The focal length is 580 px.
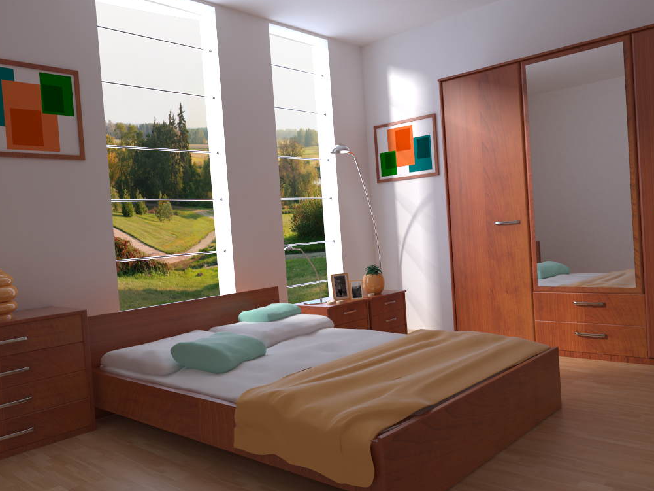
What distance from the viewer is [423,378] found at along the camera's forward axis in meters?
2.27

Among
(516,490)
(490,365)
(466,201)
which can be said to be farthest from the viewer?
(466,201)

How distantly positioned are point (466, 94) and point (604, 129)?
0.99 meters

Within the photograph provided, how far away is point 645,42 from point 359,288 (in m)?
2.33

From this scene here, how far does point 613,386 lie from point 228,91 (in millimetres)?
3112

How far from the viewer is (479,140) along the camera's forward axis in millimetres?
4113

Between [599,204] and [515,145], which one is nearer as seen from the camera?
[599,204]

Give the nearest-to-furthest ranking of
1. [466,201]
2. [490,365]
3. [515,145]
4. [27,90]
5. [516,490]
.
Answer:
1. [516,490]
2. [490,365]
3. [27,90]
4. [515,145]
5. [466,201]

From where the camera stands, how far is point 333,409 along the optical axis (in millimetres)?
2001

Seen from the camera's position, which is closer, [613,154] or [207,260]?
[613,154]

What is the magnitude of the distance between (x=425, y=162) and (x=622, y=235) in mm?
1838

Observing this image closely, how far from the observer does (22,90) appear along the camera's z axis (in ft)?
10.3

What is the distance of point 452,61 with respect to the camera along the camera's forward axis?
4.72 metres

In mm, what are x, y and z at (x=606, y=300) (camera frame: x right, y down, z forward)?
(1745, 342, 3618)

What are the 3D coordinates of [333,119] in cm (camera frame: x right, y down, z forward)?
(6, -109, 502)

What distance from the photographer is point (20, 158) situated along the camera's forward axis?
3.12 metres

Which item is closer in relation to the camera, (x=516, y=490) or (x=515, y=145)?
(x=516, y=490)

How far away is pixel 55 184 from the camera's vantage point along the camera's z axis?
3.25 metres

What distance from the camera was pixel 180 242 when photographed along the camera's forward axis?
615 cm

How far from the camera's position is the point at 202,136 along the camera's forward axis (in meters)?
6.32

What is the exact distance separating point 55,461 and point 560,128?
11.2 feet

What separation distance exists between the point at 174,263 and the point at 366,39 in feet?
9.76

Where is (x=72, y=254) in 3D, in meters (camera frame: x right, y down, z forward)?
(-1.45, 0.05, 3.31)
